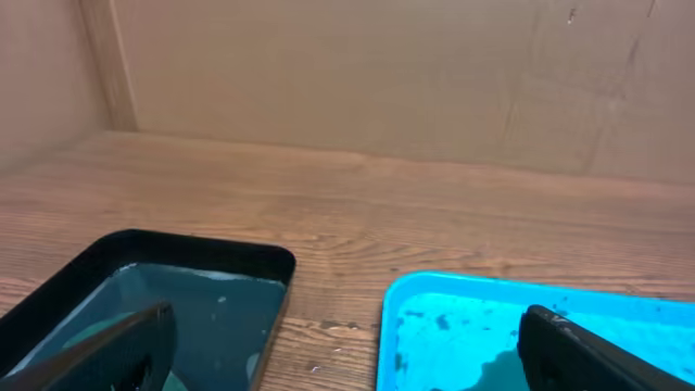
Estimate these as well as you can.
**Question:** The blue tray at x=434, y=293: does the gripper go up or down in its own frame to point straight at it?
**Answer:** down

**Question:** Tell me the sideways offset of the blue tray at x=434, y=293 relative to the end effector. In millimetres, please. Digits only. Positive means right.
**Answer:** 80

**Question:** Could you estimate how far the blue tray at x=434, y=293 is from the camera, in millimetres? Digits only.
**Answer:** 329

